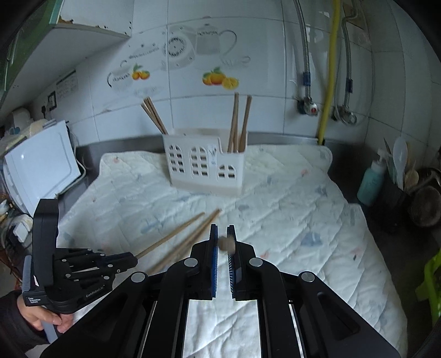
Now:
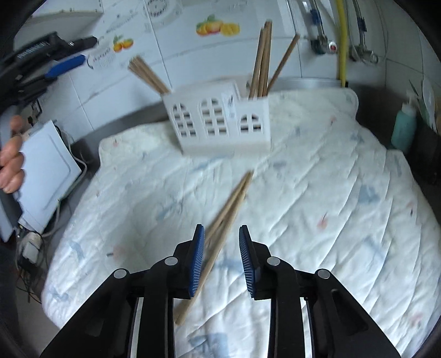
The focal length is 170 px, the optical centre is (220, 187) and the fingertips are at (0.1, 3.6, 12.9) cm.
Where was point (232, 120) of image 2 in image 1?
[213, 167]
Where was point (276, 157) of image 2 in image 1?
[243, 200]
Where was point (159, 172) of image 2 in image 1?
[149, 195]
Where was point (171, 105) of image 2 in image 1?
[168, 144]
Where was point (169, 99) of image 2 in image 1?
[167, 138]
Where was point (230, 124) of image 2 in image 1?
[211, 169]
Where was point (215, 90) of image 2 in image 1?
[203, 141]
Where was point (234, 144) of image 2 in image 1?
[211, 185]
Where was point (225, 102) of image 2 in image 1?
[209, 152]
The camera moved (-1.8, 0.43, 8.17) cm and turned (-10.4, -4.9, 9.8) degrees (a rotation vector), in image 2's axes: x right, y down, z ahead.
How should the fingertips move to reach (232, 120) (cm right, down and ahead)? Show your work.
Match in image 1: (213, 167)
Lens distortion: too large to triangulate
Depth: about 27.4 cm
Right of the camera: about 2.2 cm
Down from the camera: about -11.4 cm
Offset = (right, down, depth) - fingertips = (2.2, -11.4, 27.4) - (0.1, 3.6, 12.9) = (2.1, -15.0, 14.5) cm
Between the fingers? no
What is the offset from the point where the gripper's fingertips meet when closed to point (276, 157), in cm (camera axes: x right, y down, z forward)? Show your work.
Match in image 1: (243, 200)
Lens distortion: too large to triangulate
Depth: about 28.8 cm
Right of the camera: about 10.1 cm
Down from the camera: about -5.4 cm
Offset = (right, down, depth) - fingertips = (10.1, -5.4, 28.8) - (0.1, 3.6, 12.9) = (10.0, -9.0, 15.9) cm
Between the fingers? no
